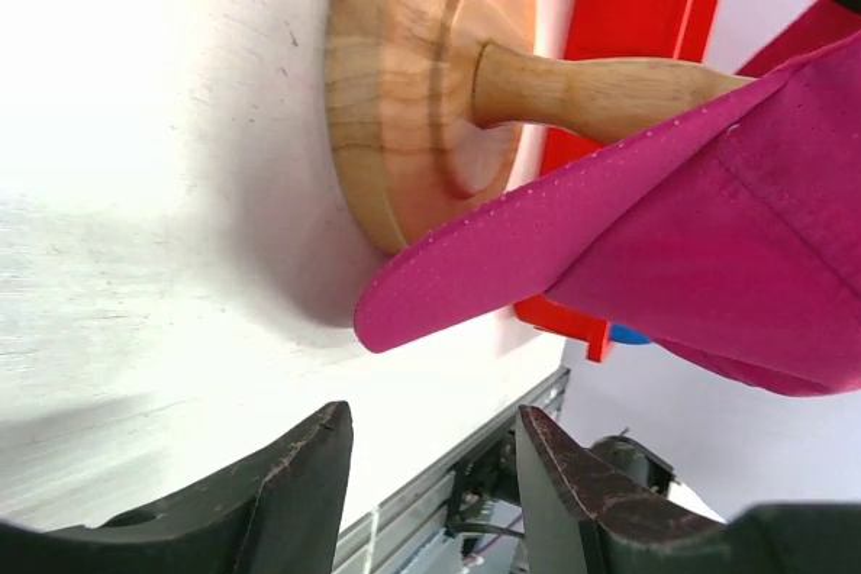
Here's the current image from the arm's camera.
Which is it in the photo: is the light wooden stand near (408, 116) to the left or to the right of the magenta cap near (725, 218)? left
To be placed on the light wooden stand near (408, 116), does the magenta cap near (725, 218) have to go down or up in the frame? up
